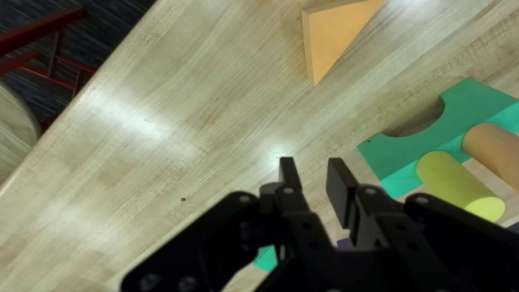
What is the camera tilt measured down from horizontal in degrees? 60
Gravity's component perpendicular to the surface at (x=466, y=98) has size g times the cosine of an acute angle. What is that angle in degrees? 90
